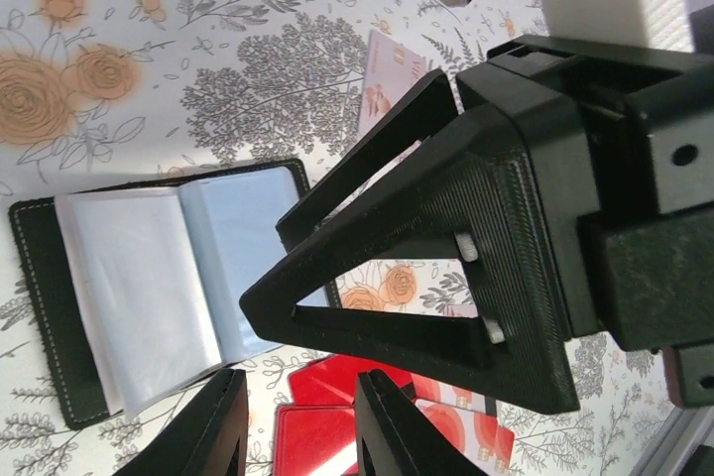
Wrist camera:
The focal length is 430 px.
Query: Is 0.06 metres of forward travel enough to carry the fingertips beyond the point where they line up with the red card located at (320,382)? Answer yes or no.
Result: No.
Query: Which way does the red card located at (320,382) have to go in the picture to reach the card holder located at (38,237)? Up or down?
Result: Up.
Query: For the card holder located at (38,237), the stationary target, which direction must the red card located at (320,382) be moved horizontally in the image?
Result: Left.
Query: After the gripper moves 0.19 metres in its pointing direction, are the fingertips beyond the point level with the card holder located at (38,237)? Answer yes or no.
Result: Yes.
